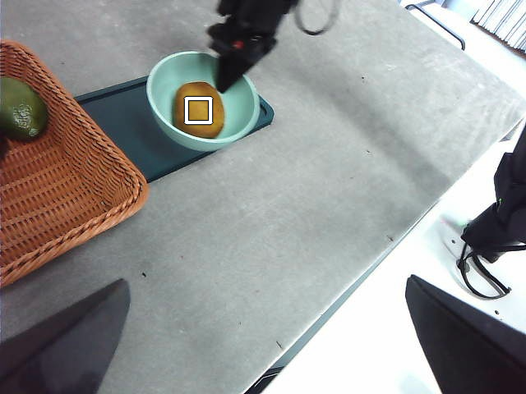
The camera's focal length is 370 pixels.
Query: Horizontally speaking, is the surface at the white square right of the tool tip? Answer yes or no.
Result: no
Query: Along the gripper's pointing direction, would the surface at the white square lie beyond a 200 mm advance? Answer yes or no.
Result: yes
